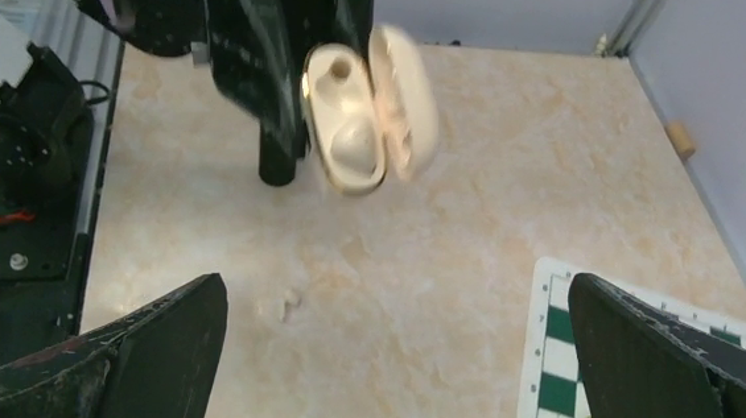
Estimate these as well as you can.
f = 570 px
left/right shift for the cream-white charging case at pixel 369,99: left by 1.1 centimeters
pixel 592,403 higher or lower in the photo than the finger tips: lower
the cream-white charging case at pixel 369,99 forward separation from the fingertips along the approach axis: 7.4 centimeters
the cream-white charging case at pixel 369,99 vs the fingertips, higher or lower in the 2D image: higher
